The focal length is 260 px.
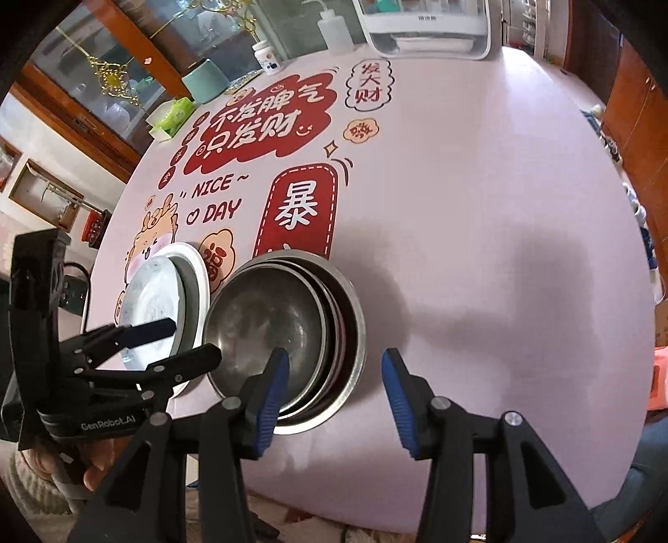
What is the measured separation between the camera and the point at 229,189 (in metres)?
0.346

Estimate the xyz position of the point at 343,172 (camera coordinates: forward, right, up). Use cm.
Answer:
(28.9, 1.0, 14.0)

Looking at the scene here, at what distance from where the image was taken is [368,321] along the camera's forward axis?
0.752ft

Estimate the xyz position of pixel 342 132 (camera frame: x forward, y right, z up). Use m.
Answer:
(0.313, 0.011, 0.218)

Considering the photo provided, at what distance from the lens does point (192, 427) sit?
66mm

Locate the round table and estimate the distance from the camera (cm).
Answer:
(479, 208), 22.6 cm

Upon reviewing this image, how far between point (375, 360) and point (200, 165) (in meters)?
0.465

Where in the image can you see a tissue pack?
(175, 114)

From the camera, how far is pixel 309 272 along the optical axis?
182mm

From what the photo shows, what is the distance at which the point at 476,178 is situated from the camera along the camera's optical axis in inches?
9.26

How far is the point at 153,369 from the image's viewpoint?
11.3 cm

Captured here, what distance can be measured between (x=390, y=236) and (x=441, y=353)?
0.122 meters

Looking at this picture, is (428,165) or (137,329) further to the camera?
(428,165)

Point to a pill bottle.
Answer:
[267,57]

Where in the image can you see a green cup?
[205,82]

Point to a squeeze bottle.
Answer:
(334, 29)

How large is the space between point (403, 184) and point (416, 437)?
0.843 feet

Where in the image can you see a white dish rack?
(425, 25)

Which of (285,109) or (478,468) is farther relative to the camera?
(285,109)

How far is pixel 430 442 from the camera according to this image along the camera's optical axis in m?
0.062

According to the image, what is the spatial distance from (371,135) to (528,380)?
33.6cm

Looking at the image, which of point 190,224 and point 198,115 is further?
point 198,115

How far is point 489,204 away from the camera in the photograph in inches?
8.80
